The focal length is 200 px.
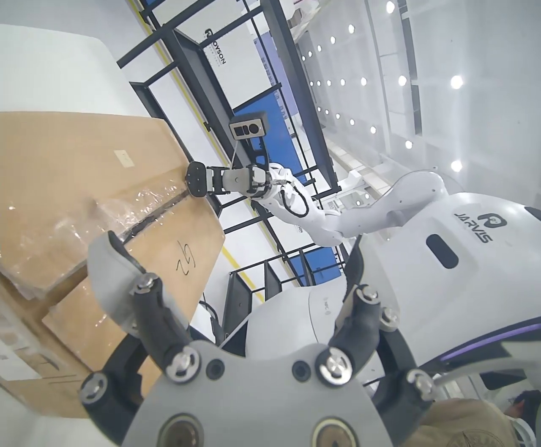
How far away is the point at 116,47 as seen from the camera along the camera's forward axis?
4.858 ft

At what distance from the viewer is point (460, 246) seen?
0.922ft

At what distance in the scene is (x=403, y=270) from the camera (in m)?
0.346

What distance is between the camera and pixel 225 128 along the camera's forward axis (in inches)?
32.48

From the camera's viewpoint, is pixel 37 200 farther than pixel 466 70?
No

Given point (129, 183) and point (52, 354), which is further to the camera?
point (129, 183)

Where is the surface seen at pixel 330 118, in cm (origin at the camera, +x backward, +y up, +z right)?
(-601.7, 327.8, 217.7)

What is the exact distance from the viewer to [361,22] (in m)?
4.290

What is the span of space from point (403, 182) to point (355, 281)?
0.508 m

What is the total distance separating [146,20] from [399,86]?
5178 mm

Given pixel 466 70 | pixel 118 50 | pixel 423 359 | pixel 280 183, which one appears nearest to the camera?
pixel 423 359

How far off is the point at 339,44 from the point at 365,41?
2.499 ft

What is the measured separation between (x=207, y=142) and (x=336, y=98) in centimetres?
492.7

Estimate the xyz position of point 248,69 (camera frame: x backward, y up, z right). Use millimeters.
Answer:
(-2434, 1942, -123)

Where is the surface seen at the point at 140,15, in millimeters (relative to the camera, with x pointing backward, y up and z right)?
(-2016, 2333, -1310)

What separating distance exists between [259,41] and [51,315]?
311.6 centimetres

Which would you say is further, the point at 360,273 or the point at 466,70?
the point at 466,70

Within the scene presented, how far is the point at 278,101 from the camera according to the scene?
2.629 m

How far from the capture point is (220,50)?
7.672 ft

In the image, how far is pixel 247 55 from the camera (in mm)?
2351

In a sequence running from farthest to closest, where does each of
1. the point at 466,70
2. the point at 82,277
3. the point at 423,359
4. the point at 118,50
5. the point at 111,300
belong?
the point at 466,70
the point at 118,50
the point at 423,359
the point at 82,277
the point at 111,300

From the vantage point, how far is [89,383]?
60mm

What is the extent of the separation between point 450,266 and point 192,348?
0.380 m
